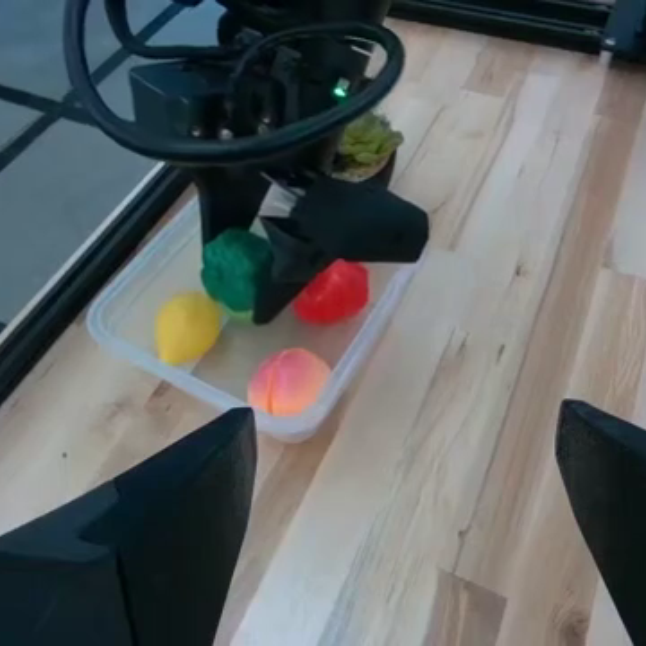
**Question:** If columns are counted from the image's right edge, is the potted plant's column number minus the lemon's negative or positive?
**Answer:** negative

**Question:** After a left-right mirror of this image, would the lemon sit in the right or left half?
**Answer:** right

